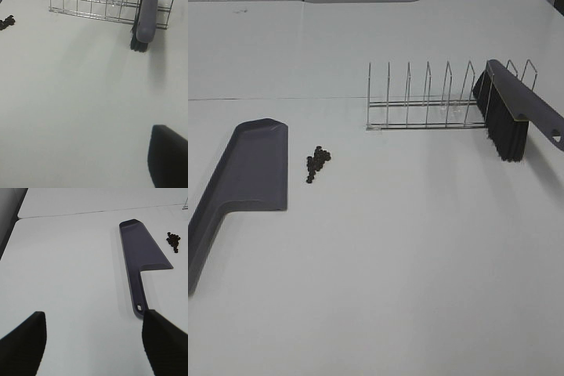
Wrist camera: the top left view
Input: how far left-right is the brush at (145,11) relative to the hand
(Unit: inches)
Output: Just about 5.1 in to the right.
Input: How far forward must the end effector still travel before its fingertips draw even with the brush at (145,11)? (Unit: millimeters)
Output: About 338 mm.
